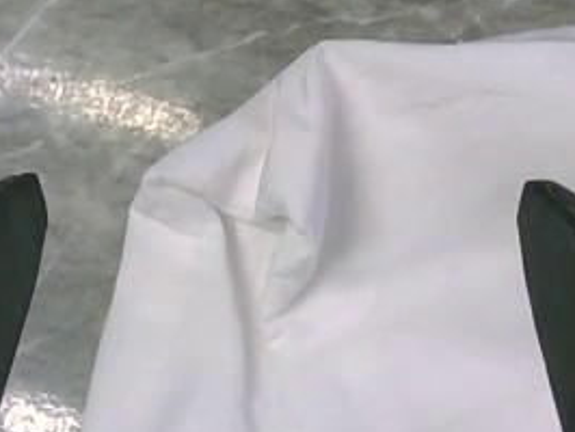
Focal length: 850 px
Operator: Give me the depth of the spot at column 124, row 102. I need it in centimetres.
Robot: Approximately 36.3 cm.
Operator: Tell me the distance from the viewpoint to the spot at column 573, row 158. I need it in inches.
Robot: 12.4 in from the camera.
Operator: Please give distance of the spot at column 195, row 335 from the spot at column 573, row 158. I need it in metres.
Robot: It comes to 0.161 m.
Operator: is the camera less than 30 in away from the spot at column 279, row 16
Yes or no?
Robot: yes
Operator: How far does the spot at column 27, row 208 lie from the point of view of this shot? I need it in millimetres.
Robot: Somewhere near 144 mm.
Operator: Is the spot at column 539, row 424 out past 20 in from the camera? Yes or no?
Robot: no
